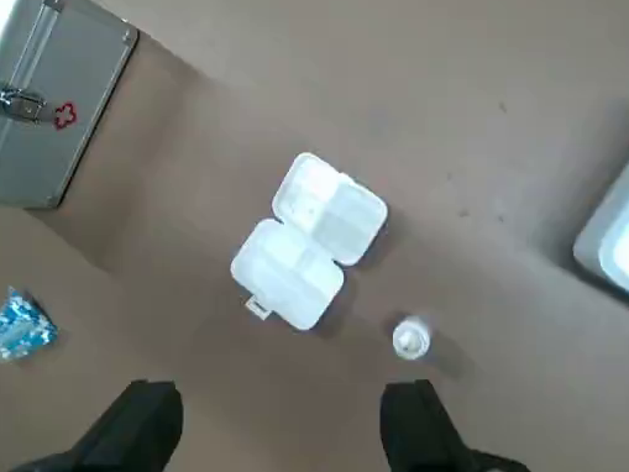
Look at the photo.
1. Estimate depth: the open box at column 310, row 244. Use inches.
19.1in.
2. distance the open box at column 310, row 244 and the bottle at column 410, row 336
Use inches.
They're about 5.3in apart.
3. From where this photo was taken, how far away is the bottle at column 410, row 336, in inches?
Close to 16.8in.
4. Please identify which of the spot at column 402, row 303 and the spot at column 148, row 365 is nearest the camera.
The spot at column 402, row 303, by the look of it.
